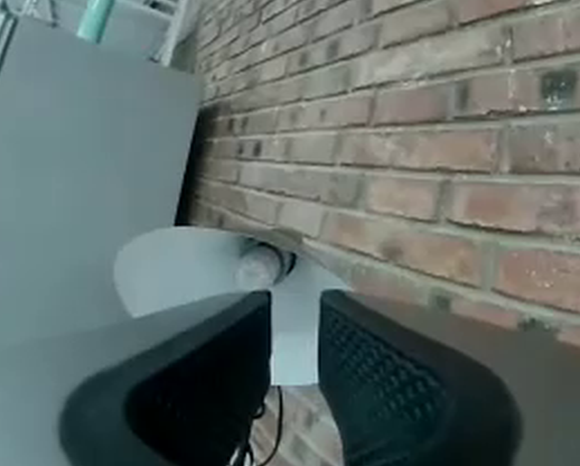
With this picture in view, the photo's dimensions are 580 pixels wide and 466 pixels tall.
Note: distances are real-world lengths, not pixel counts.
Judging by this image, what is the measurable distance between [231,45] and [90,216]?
1.910 ft

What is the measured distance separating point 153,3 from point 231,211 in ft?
3.391

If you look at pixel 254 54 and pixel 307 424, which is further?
pixel 254 54

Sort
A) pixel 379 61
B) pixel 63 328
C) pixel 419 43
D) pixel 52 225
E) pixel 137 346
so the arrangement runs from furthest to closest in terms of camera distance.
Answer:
pixel 63 328
pixel 52 225
pixel 379 61
pixel 419 43
pixel 137 346

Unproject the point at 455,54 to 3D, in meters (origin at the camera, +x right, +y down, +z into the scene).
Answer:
(0.196, -0.196, 0.328)

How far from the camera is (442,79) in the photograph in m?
0.347

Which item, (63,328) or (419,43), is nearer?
(419,43)

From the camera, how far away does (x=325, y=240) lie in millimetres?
501

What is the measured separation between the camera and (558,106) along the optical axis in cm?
24.7

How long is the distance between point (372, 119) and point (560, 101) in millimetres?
240

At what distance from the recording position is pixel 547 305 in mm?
267

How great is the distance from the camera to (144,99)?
720mm

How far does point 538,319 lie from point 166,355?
32.0 centimetres

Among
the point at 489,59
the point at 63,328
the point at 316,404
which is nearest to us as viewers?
the point at 489,59

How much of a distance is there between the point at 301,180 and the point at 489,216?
312mm

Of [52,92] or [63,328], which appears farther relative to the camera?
[63,328]

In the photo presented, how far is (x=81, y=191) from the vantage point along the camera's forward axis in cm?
70.1

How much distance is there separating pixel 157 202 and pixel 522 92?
0.773 m

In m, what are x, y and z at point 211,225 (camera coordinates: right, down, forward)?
(-0.188, -0.015, 0.823)

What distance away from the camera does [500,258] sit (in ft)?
0.995

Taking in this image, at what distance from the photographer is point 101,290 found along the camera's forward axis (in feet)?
2.574

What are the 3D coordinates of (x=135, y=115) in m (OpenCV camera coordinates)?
(-0.366, -0.256, 0.720)

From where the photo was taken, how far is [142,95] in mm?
714
